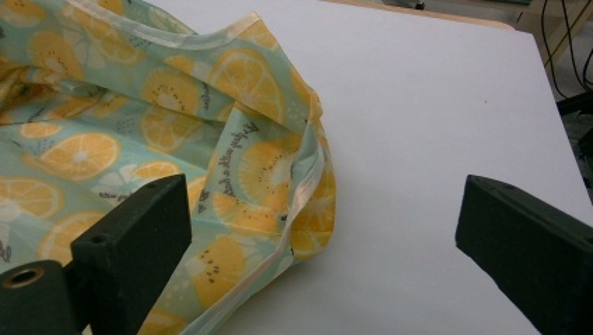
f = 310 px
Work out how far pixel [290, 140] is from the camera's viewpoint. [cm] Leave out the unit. 16.6
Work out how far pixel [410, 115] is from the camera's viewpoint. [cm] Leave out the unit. 24.3
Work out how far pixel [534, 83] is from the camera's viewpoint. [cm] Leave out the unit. 27.6
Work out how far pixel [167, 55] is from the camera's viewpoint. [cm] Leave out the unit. 16.9
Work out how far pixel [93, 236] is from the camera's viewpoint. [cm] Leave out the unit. 6.2
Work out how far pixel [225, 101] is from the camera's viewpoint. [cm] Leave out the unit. 18.5
